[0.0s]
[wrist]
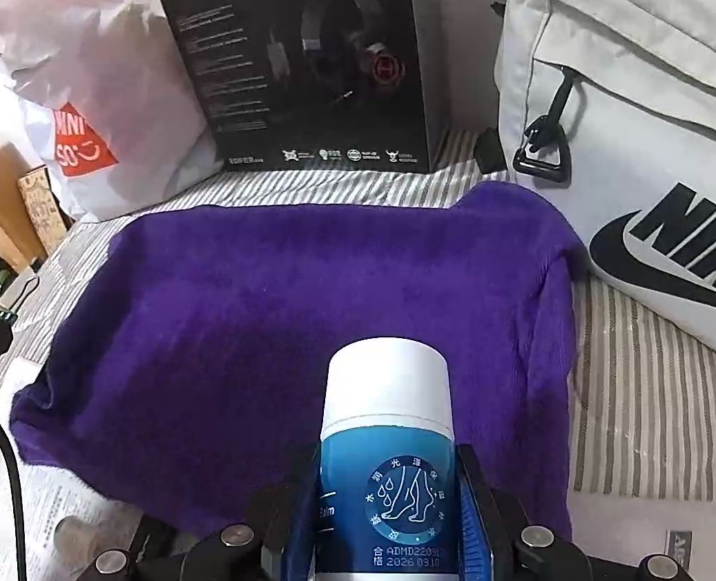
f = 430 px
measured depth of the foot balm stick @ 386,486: 8.4 cm
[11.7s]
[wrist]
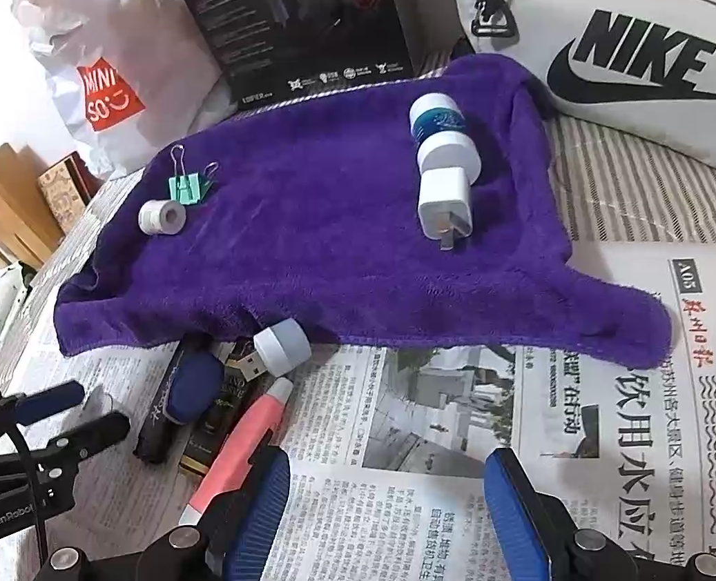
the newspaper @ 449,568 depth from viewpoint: 12.5 cm
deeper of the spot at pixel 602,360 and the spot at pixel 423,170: the spot at pixel 423,170
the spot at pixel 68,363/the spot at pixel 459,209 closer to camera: the spot at pixel 459,209
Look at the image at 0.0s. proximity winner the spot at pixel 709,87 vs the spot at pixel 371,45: the spot at pixel 709,87
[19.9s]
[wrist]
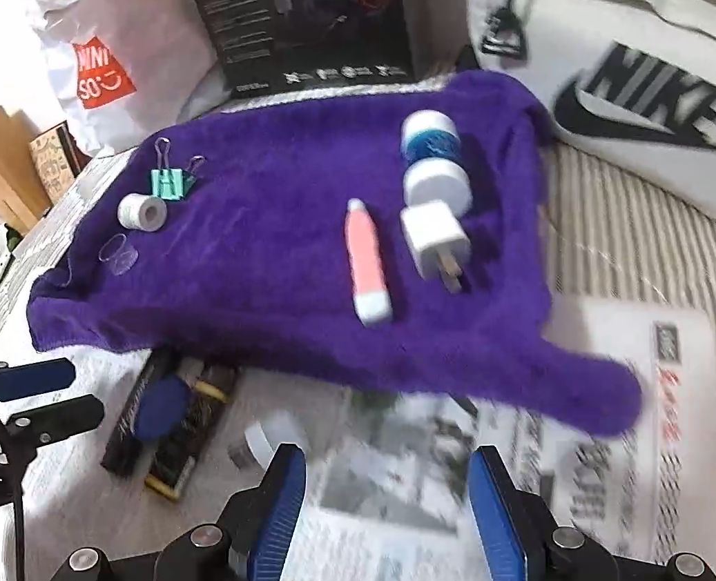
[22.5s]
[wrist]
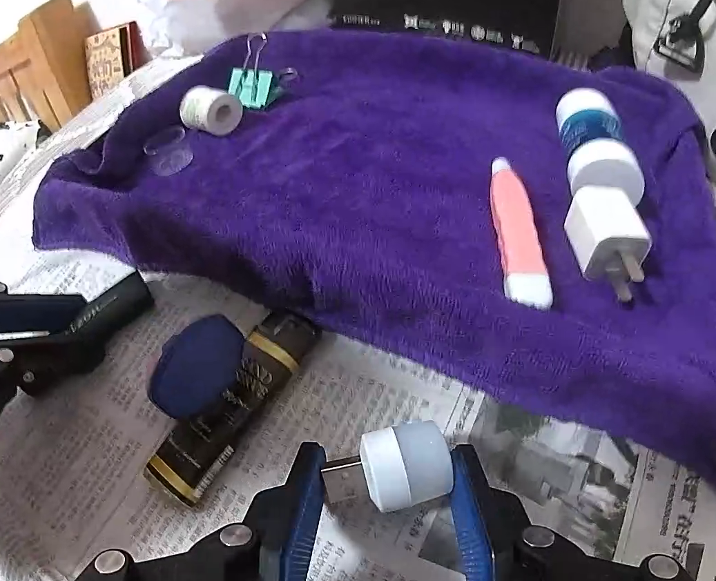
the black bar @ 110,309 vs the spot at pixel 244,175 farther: the spot at pixel 244,175
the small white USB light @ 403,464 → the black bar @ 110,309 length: 14.1 cm
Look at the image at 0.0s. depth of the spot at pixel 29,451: 21.8 cm
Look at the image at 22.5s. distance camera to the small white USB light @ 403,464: 10.0 cm
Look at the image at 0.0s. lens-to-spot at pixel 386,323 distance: 24.6 cm
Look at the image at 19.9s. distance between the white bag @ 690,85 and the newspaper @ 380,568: 29.2 cm
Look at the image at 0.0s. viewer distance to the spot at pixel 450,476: 9.0 cm
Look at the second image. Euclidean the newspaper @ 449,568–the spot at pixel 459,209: 16.2 cm
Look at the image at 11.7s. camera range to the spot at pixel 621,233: 19.7 cm
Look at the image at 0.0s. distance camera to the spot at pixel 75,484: 21.7 cm
